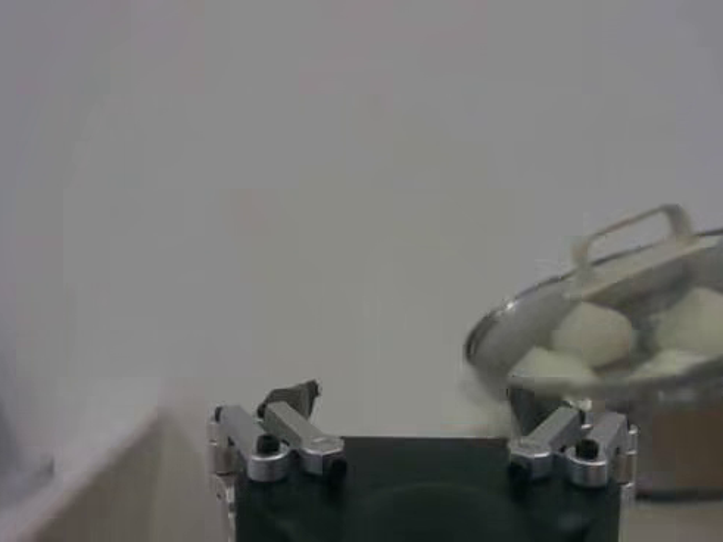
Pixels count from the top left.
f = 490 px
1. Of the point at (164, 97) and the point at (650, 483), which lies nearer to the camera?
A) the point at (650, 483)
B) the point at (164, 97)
A
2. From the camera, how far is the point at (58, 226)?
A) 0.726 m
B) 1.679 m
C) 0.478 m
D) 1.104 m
A
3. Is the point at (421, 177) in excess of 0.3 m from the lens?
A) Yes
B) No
A
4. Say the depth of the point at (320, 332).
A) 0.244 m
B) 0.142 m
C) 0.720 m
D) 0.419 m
C
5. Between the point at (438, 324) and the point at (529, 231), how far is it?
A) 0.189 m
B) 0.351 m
A
